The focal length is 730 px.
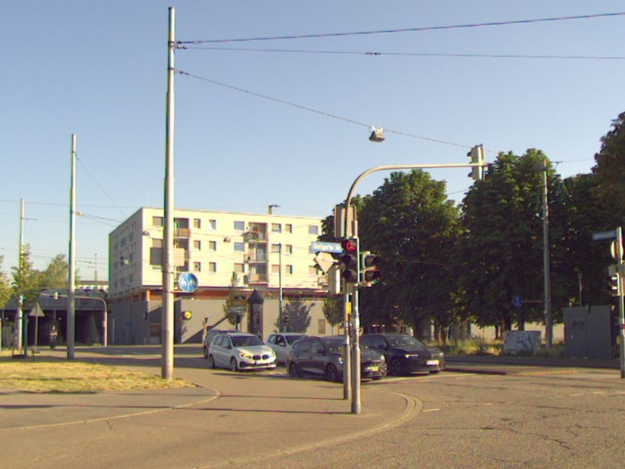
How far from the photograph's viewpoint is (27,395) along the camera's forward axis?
14813 mm

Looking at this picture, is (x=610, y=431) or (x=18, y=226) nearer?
(x=610, y=431)

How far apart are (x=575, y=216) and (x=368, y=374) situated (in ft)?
97.1

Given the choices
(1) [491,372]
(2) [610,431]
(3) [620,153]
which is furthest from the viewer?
(3) [620,153]

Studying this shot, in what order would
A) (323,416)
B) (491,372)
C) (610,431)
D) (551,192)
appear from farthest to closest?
(551,192) > (491,372) > (323,416) > (610,431)

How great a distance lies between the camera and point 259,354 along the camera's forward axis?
29935mm

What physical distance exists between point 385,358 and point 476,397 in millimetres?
7374

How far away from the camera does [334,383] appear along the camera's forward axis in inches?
734

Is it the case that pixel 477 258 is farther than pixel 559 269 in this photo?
Yes

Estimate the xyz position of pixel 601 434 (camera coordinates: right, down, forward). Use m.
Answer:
(3.86, 2.56, 9.45)

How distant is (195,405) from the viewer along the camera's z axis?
1325 centimetres

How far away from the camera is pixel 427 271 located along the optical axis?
55.4 m

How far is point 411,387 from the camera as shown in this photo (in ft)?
57.3

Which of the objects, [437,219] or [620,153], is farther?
[437,219]

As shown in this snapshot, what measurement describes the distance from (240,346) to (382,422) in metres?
18.6

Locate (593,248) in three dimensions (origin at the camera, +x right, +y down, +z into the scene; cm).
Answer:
(2020, 98, 5184)

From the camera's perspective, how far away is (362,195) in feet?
192

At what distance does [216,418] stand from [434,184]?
46269 mm

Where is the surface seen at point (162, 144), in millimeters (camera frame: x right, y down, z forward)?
(-4353, -2509, 21488)

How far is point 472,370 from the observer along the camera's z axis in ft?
75.7

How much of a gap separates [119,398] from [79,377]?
5.71m

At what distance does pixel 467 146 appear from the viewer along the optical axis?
1912cm

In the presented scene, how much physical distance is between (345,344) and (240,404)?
229cm
